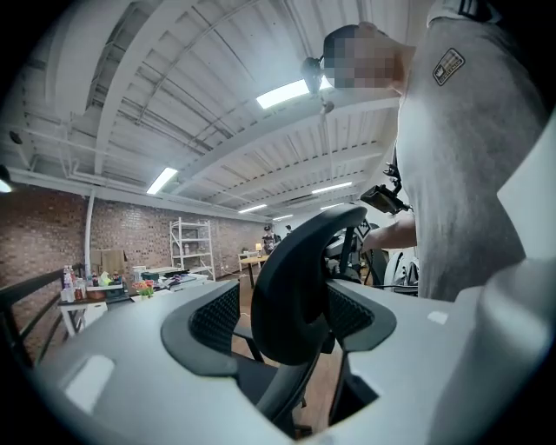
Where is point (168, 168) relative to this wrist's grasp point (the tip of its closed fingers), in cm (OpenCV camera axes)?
(-172.7, -85.9, 149.7)

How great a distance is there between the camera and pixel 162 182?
6.153 feet

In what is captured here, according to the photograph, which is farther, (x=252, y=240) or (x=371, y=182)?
(x=252, y=240)

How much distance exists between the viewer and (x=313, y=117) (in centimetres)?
154.0

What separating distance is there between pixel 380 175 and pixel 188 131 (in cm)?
455.9

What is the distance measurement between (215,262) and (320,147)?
492.4cm

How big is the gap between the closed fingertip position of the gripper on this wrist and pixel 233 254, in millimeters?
5781

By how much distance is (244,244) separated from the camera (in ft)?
19.880

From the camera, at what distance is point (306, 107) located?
1.535 metres

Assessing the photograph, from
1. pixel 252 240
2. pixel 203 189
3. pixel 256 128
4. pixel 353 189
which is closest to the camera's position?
pixel 256 128

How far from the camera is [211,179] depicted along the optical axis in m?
3.346

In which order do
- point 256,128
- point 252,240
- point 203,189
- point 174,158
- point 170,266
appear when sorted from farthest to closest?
1. point 252,240
2. point 203,189
3. point 170,266
4. point 174,158
5. point 256,128

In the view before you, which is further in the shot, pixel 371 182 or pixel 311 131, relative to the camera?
pixel 371 182

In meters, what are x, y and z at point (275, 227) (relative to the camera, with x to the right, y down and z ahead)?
(-0.157, 0.327, 5.717)

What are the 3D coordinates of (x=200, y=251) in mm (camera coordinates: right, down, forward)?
(-2510, 1011, 3733)

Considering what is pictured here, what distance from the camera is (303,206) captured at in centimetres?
528.4

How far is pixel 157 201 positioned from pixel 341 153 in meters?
5.044

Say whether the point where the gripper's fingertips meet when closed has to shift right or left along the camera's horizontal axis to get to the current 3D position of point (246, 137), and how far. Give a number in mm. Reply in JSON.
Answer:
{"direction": "left", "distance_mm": 557}

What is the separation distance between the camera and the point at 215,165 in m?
2.328

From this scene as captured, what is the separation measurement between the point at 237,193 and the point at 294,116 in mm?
3016

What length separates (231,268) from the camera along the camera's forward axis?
507.0 centimetres

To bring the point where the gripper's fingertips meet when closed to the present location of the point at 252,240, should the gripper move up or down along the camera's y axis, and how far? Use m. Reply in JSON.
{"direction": "down", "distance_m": 0.985}

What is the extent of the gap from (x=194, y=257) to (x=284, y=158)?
13.075 feet

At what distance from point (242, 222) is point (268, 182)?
312.9 cm

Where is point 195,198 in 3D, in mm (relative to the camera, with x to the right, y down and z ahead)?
(-3065, -781, 4312)

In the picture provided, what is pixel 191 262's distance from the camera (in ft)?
11.674

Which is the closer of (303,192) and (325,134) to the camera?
(325,134)
